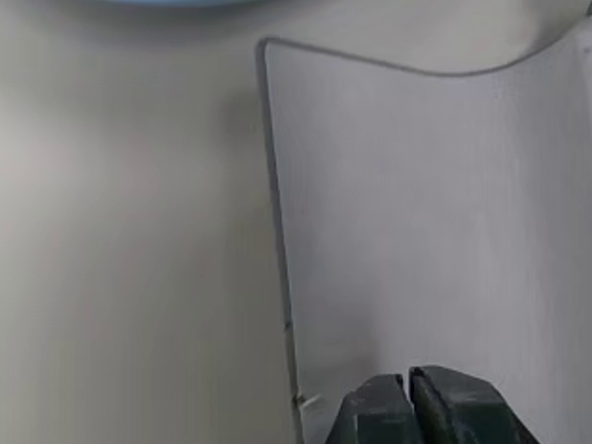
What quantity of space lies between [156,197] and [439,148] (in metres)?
0.07

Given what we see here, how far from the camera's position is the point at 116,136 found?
6.90 inches

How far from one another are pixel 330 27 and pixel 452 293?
0.06 m

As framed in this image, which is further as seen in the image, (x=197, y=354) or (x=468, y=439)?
(x=197, y=354)

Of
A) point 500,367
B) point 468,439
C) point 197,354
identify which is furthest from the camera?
point 197,354

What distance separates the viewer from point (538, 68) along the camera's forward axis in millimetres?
133

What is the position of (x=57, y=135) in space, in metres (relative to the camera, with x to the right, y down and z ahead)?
(-0.056, -0.020, 0.182)

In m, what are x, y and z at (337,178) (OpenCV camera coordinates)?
(0.008, -0.008, 0.135)

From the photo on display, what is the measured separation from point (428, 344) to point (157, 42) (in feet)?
0.31

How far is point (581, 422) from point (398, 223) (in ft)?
0.15

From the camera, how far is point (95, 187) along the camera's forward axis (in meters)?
0.18

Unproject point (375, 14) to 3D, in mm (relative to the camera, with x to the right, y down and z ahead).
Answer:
(16, -42, 156)

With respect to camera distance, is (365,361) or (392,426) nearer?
(392,426)

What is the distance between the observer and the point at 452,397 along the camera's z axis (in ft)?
0.26

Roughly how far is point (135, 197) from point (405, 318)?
0.243ft

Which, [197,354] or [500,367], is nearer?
[500,367]

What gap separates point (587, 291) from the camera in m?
0.12

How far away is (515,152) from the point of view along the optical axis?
13.0 centimetres

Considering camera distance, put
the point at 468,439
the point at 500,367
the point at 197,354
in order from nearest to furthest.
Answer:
1. the point at 468,439
2. the point at 500,367
3. the point at 197,354

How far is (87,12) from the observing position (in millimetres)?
184

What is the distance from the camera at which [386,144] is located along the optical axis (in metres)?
0.14

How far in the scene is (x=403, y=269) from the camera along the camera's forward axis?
128mm
